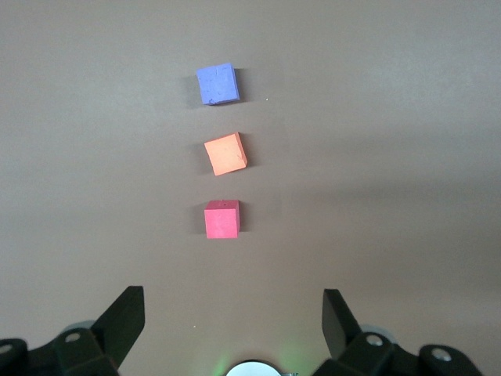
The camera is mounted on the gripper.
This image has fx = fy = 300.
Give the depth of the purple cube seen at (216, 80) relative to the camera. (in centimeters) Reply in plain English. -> The purple cube seen at (216, 80) lies at roughly 51.7 cm from the camera.
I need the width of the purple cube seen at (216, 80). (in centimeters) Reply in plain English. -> To fit around the purple cube seen at (216, 80), the fingers should spread 6.2 cm.
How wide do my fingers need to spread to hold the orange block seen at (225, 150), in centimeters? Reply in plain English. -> The width across the orange block seen at (225, 150) works out to 6.3 cm.
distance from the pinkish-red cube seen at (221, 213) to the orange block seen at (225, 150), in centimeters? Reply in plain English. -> The straight-line distance between the pinkish-red cube seen at (221, 213) and the orange block seen at (225, 150) is 11.8 cm.
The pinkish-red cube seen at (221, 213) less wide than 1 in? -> no
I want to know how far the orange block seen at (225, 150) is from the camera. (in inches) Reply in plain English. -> Looking through the camera, the orange block seen at (225, 150) is about 21.5 in away.
